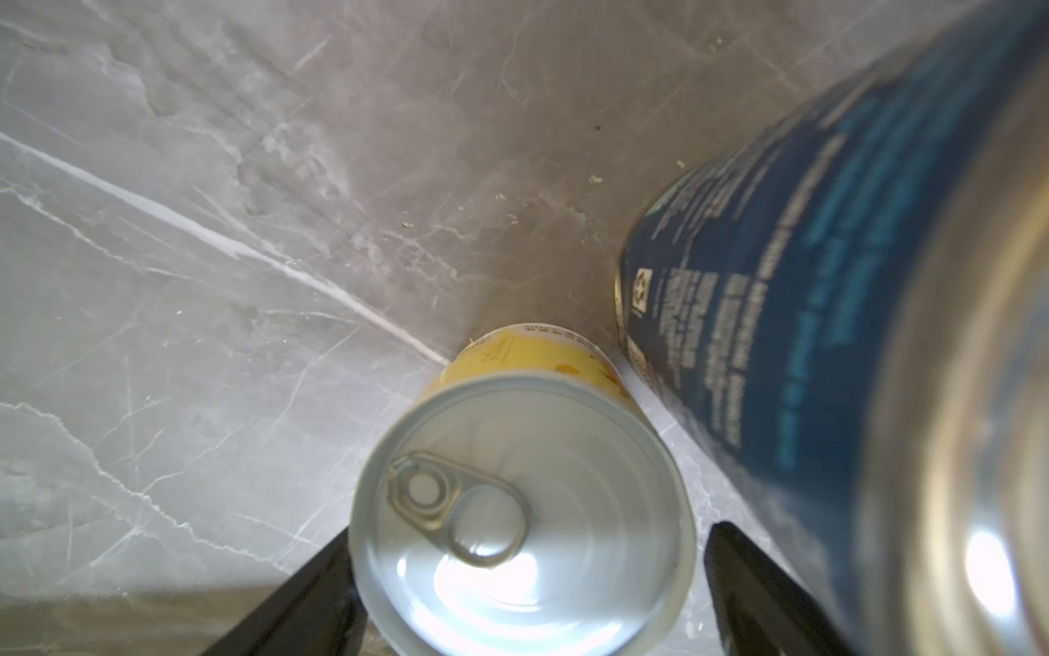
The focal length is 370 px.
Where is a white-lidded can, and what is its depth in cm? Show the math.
Position in the image: (522, 529)
Edges: (357, 489), (684, 489)
Apparent size = 684 - 357 = 327 px
Physical size ≈ 7.1 cm
Depth = focal length * physical size / apparent size = 370 * 7.1 / 327 = 8.0 cm
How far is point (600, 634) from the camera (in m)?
0.09
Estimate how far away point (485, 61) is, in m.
0.12
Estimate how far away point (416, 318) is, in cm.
13.7
